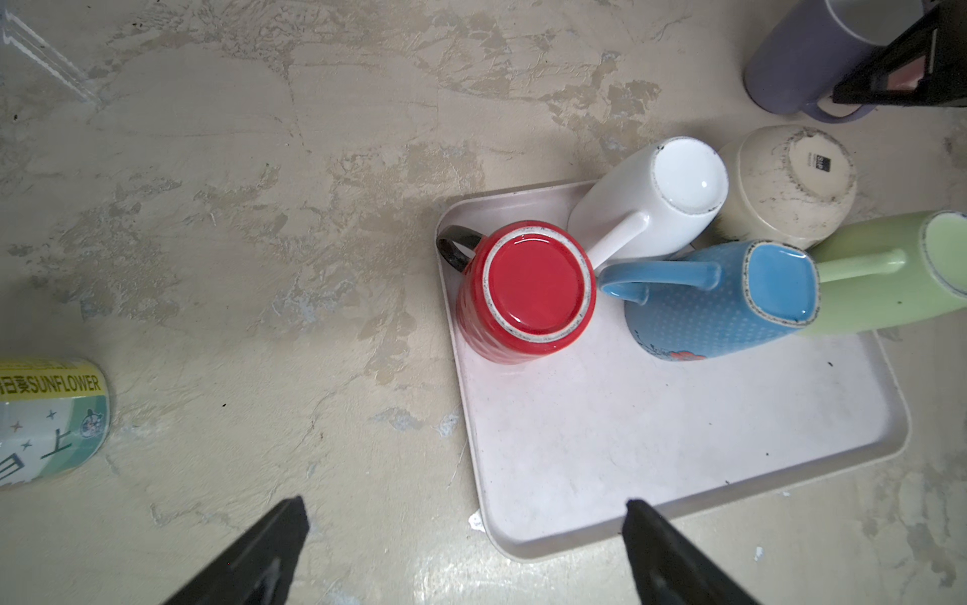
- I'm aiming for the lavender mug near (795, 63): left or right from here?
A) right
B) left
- A) right
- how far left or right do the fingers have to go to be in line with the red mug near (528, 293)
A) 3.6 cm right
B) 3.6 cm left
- A) 3.6 cm right
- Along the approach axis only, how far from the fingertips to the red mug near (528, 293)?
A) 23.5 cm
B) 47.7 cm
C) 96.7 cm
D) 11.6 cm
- D) 11.6 cm
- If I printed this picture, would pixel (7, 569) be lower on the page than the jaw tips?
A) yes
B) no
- A) yes
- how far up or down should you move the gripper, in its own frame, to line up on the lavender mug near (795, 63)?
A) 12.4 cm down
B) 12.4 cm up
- B) 12.4 cm up
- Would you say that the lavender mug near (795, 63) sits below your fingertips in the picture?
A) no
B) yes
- A) no
